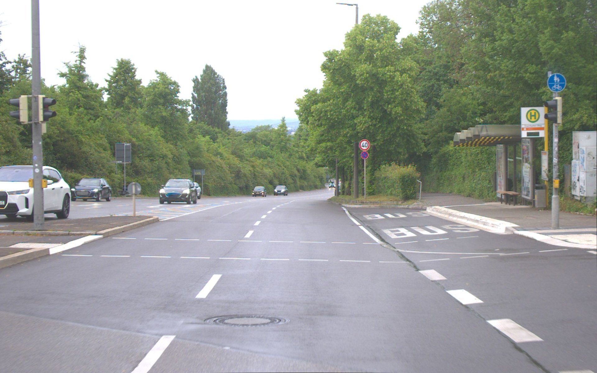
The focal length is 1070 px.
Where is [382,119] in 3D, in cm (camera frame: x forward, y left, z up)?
(5727, -464, 339)

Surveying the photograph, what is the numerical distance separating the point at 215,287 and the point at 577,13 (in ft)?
69.1

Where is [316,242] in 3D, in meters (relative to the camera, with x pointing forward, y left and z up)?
(23.88, -0.44, -1.32)

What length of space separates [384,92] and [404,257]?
3759 centimetres

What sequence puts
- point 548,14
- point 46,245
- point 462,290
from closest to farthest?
1. point 462,290
2. point 46,245
3. point 548,14

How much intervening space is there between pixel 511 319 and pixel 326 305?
2.19m

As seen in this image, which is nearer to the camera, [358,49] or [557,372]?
[557,372]

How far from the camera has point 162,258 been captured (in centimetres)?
1863

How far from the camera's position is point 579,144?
3273cm

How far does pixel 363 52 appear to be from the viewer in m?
58.9

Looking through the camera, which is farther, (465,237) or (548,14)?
(548,14)

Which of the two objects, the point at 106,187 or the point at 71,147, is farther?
the point at 71,147

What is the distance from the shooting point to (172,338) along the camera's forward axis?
32.0 ft

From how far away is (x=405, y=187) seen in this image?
49.6 m

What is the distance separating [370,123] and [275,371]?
4876cm

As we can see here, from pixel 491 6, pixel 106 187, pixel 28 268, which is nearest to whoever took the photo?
pixel 28 268

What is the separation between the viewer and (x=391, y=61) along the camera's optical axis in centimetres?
5709

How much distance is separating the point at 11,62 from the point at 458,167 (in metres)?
30.9

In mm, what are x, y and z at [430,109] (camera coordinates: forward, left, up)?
(56618, -7143, 3888)

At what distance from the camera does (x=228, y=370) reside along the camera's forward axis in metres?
8.17

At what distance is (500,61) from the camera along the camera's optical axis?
3468cm

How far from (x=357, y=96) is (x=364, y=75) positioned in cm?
128

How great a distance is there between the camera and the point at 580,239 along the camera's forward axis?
20841mm
